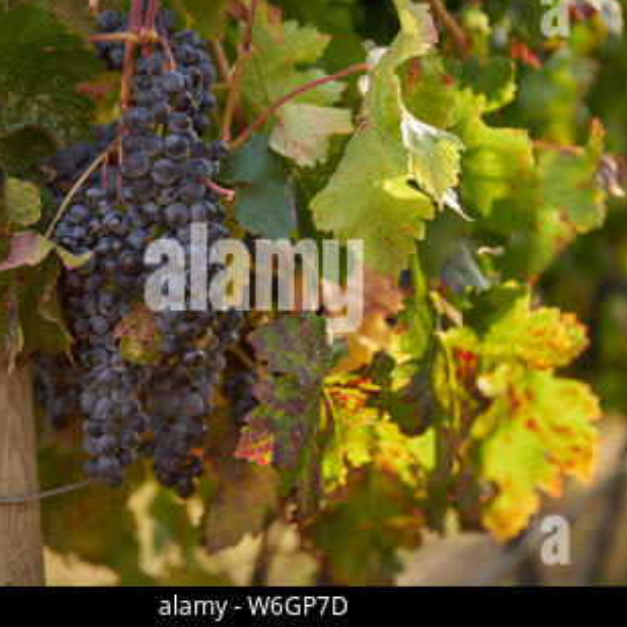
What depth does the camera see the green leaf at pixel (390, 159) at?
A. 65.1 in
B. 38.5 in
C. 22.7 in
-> C
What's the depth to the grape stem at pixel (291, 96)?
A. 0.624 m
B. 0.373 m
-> A
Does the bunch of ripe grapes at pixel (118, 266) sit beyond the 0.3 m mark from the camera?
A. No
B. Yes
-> B
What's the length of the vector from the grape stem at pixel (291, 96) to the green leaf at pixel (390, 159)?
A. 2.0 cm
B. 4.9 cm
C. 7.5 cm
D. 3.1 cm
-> C
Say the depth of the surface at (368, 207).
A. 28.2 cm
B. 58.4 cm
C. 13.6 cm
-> B
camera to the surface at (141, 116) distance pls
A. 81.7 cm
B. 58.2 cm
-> B
